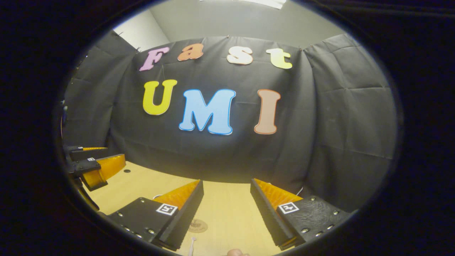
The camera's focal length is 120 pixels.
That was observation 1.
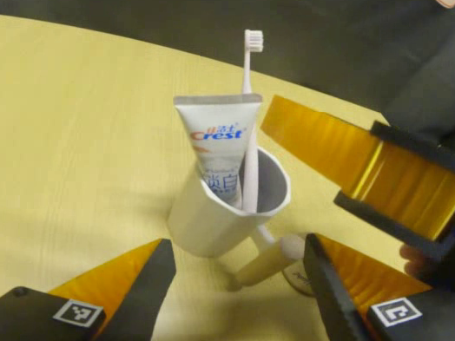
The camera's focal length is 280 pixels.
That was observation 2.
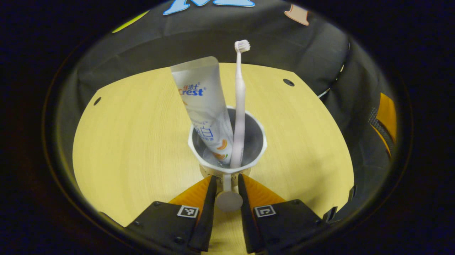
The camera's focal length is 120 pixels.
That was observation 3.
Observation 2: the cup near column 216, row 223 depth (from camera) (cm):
21.6
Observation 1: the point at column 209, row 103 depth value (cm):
67.3
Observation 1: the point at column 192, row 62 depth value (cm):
69.6
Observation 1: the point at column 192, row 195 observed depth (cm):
9.8
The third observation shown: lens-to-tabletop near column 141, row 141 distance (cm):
20.2
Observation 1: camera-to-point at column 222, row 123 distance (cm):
65.7
